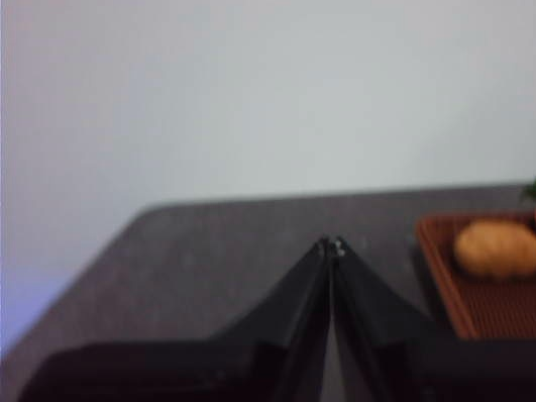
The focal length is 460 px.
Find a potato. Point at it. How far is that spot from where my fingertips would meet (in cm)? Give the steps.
Where the fingertips would meet: at (330, 253), depth ~ 13.3 cm
Potato: at (499, 249), depth ~ 48.8 cm
Forward = object depth - fingertip depth = 48.8 - 13.3 = 35.5 cm
Right of the fingertips ~ 17.9 cm
Down from the fingertips ~ 6.8 cm
Distance = sqrt(forward**2 + right**2 + down**2) = sqrt(35.5**2 + 17.9**2 + 6.8**2) = 40.3 cm
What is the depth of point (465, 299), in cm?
47.9
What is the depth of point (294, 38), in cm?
74.1
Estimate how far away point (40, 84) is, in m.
0.740
